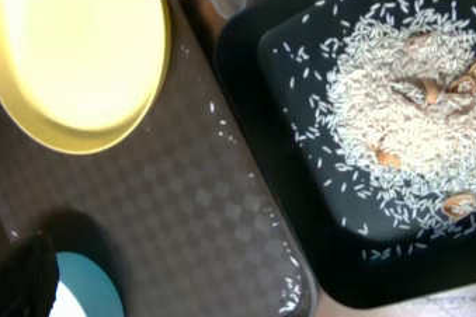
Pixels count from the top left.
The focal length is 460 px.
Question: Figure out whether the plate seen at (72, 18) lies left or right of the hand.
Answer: That's left.

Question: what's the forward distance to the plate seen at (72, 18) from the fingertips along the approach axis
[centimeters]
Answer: The plate seen at (72, 18): 28.1 centimeters.

